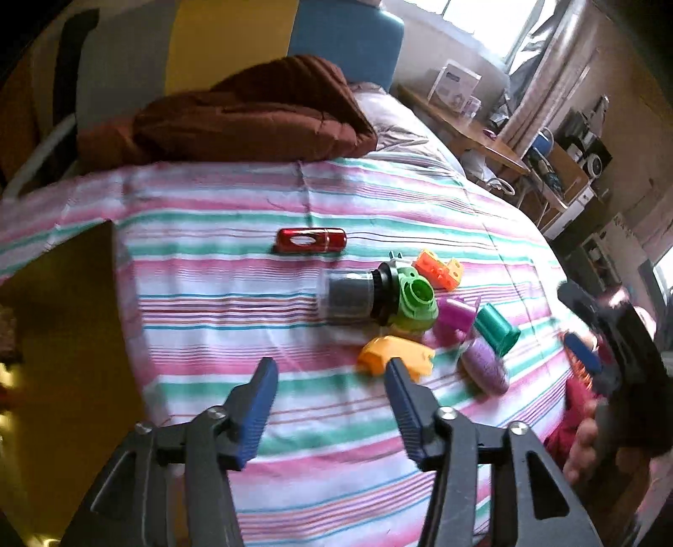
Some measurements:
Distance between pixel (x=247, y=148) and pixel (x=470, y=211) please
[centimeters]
~39.2 centimeters
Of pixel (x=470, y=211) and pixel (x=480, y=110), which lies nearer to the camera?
Pixel (x=470, y=211)
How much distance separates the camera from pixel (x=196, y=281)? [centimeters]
~21.3 centimeters
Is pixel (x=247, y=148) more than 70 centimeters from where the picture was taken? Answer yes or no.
No
